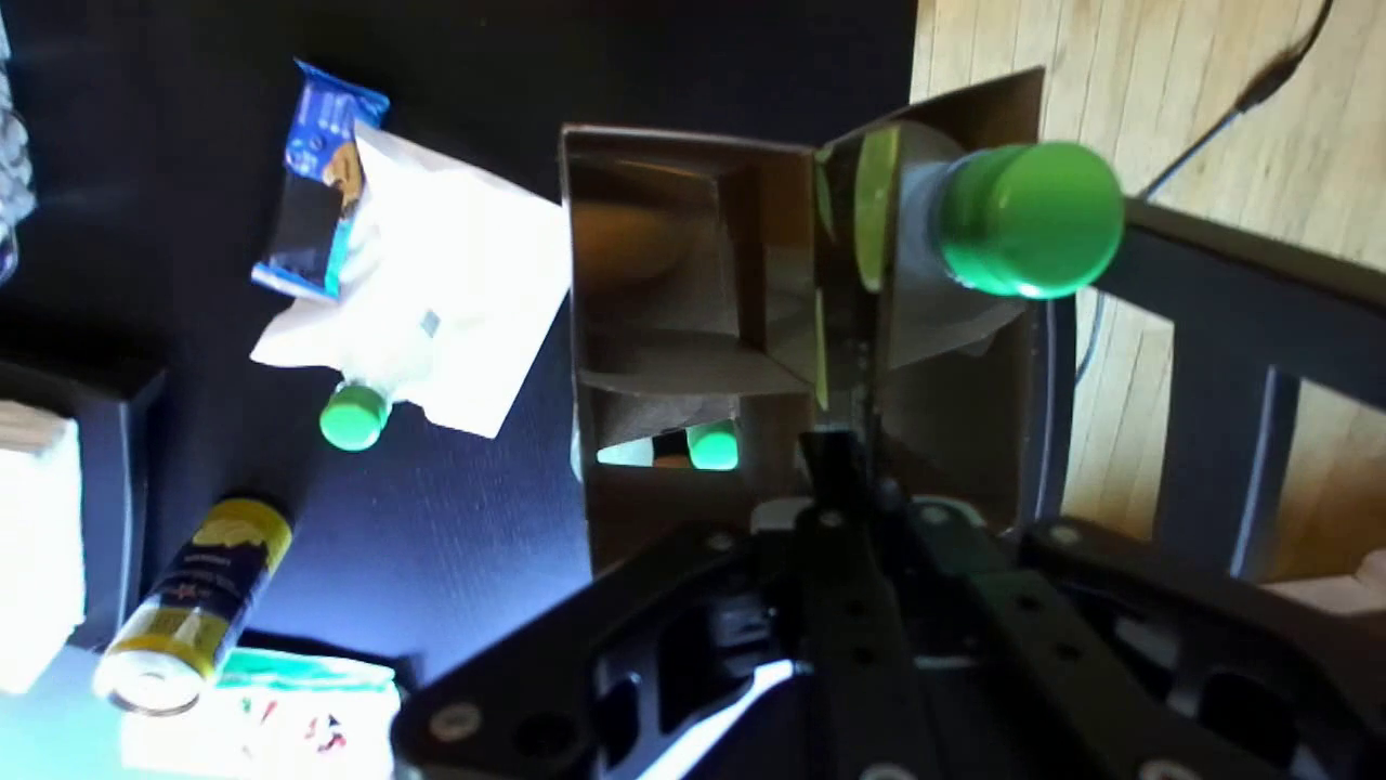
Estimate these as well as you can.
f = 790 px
Would the gripper need to open less wide for the yellow can @ column 175, row 640 than for the green cap @ column 353, row 418?

no

Turning the picture 90 degrees anticlockwise into portrait, which half would hold the green cap @ column 353, row 418, the top or bottom?

bottom

Suppose the picture is rotated 270 degrees counterclockwise. Is the yellow can @ column 175, row 640 then in the top or bottom half?

top

When resizing the outline of the yellow can @ column 175, row 640 to match the green cap @ column 353, row 418, would a scale factor below 1 be an error?

no

